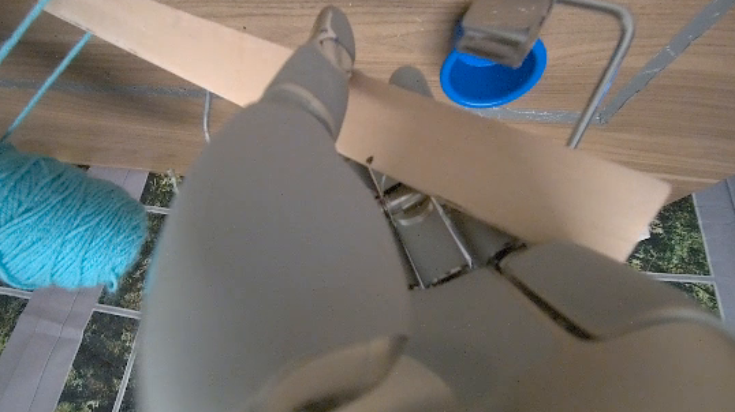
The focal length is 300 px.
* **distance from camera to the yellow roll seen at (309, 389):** not visible
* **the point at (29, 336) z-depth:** 21 inches
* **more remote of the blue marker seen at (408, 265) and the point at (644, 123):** blue marker not visible
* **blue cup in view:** yes
